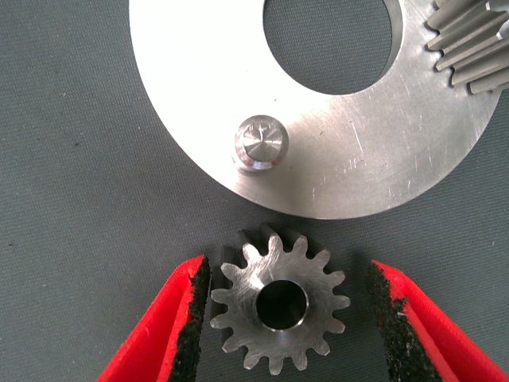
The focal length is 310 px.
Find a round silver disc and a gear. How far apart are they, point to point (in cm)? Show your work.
Round silver disc: pixel (368, 149), depth ≈ 10.5 cm
Gear: pixel (283, 284), depth ≈ 9.1 cm
Difference across the image ≈ 5.2 cm
Depth difference = 10.5 − 9.1 = 1.4 cm
Total distance = √(difference across the image² + depth difference²) = √(5.2² + 1.4²) = 5.4 cm
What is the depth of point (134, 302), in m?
0.10
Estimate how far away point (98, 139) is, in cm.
10.1
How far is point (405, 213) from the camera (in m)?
0.12
